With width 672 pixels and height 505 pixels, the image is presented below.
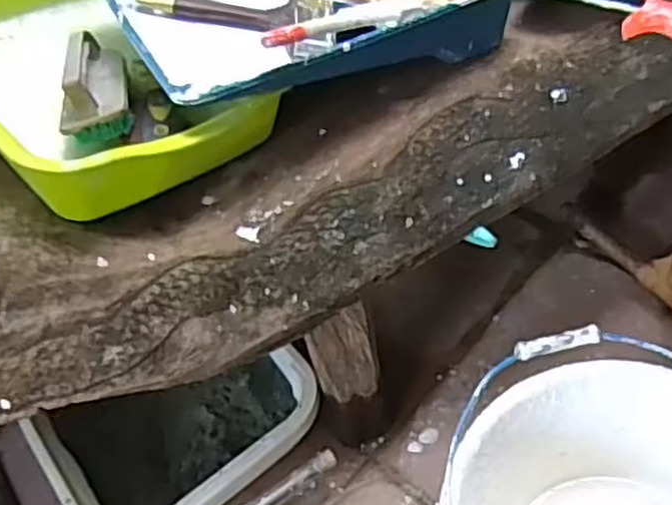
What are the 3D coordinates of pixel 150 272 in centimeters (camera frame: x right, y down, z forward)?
(-14.7, 1.5, 61.4)

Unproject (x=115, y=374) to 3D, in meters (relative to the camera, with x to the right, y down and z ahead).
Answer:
(-0.171, 0.095, 0.604)

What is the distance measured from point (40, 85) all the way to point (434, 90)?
15.87 inches

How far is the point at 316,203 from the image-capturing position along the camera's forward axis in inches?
25.98

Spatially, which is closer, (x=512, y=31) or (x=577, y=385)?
(x=577, y=385)

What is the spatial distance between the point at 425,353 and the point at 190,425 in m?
0.29

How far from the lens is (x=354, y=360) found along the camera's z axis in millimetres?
783

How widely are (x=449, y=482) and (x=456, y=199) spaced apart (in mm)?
248

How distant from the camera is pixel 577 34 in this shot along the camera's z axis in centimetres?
73.3

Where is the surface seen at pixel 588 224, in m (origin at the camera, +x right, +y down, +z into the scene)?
(0.326, -0.035, 0.932)

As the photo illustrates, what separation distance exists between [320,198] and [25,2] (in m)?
0.39

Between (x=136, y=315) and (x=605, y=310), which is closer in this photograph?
(x=136, y=315)

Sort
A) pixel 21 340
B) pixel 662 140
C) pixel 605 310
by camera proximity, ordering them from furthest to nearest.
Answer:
pixel 662 140 > pixel 605 310 > pixel 21 340

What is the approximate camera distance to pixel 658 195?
98.9 cm

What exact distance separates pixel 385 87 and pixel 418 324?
318 millimetres

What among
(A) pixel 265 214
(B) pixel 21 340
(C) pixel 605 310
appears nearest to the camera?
(B) pixel 21 340

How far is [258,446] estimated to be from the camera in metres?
0.79

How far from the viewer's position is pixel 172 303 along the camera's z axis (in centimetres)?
61.6

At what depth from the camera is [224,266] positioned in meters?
0.63

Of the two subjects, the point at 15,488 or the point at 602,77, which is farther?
the point at 15,488

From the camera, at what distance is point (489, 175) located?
689 millimetres

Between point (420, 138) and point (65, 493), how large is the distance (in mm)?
518

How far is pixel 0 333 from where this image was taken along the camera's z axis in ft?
1.89
